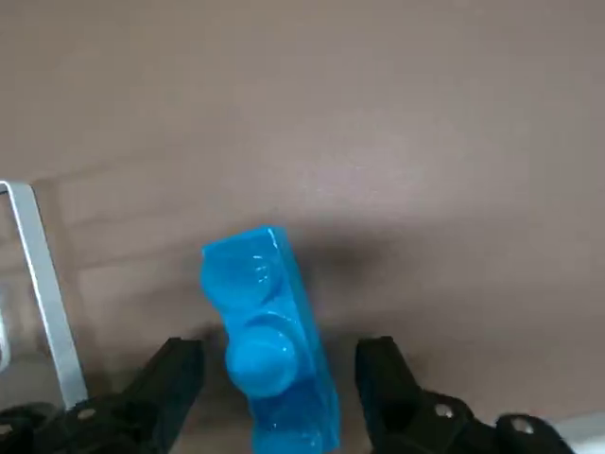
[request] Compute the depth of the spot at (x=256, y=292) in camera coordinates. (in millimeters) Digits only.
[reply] 131
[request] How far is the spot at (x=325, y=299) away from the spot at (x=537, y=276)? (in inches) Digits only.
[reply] 4.0
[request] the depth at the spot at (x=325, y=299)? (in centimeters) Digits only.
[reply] 18.3
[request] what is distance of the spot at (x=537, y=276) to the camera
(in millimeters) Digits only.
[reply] 174
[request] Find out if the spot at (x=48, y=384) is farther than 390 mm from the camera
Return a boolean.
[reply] False
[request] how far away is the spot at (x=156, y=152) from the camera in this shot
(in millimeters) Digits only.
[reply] 190
